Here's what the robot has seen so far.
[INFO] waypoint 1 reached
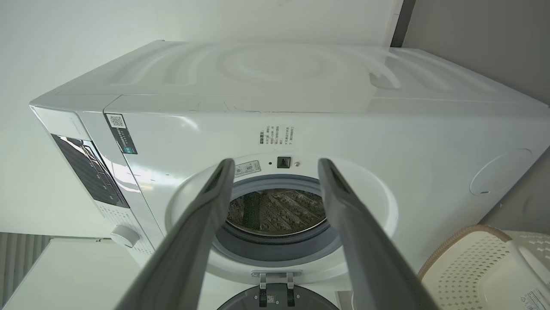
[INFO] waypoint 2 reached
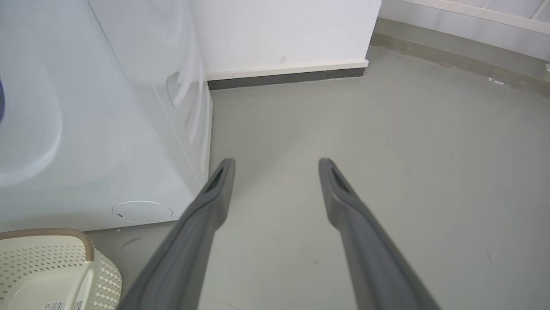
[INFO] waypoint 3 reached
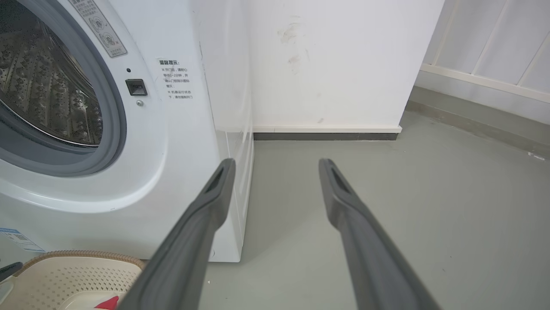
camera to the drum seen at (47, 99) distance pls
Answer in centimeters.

51.1cm.

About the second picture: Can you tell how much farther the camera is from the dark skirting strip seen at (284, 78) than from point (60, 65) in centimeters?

70.6cm.

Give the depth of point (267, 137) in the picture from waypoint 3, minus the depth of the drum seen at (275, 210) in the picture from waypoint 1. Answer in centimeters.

29.3cm.

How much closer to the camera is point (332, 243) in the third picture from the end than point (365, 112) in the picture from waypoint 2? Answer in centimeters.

28.4cm.

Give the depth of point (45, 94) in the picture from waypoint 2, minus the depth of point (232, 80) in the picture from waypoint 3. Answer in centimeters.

-17.6cm.

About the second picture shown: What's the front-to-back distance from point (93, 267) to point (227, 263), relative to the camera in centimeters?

13.4cm.

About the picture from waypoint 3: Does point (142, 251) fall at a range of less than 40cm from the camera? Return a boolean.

False

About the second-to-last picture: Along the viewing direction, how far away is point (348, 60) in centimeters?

89.9cm.

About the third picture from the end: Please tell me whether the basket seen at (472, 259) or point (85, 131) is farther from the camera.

The basket seen at (472, 259).

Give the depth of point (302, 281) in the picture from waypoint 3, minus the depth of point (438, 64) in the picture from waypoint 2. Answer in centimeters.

-50.5cm.

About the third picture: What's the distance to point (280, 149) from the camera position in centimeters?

98.0cm.

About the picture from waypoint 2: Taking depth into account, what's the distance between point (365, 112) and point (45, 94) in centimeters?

84.0cm.

